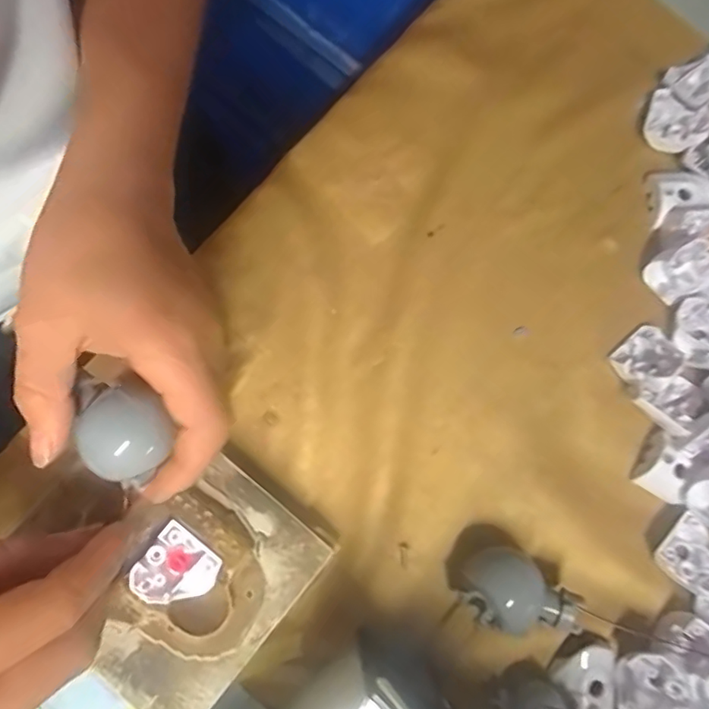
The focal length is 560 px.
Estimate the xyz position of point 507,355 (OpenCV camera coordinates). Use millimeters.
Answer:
(81, 1, 299)

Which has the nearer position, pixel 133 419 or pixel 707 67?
pixel 133 419

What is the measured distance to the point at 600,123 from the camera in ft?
1.067

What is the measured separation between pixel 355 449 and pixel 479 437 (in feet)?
0.212

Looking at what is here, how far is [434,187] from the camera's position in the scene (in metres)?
0.307

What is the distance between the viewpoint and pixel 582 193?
0.320 metres

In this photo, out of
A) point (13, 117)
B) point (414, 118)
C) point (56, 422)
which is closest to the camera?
point (56, 422)

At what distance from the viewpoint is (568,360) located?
0.982 feet

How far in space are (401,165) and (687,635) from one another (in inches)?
10.86

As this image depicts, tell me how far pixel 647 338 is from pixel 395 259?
0.141 metres

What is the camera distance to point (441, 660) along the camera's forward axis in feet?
0.894

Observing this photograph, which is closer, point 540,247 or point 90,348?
point 90,348

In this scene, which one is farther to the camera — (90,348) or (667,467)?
(667,467)

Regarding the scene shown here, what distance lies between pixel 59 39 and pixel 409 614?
0.306 m

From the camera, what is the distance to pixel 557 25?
13.12 inches

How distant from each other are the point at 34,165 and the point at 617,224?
32.0cm

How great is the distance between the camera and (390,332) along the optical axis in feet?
0.968

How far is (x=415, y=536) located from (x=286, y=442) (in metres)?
0.079

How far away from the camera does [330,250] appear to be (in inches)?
11.87

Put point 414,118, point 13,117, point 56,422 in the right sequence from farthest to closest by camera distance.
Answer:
point 414,118 → point 13,117 → point 56,422

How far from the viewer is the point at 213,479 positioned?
25.5 centimetres

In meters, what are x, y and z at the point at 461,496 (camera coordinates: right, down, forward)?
(0.054, 0.072, 0.285)

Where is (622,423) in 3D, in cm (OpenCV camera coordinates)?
(14.1, 3.6, 29.6)
